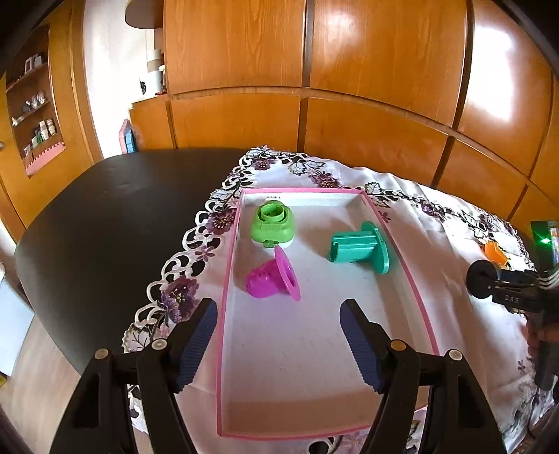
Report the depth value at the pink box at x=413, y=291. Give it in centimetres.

about 18.7 cm

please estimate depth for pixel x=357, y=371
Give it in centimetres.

about 15.8 cm

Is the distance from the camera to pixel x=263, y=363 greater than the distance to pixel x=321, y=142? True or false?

false

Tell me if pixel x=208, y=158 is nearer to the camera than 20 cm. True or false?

false

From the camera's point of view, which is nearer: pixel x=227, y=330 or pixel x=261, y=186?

pixel x=227, y=330

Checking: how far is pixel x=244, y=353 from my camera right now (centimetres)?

about 17.2 cm

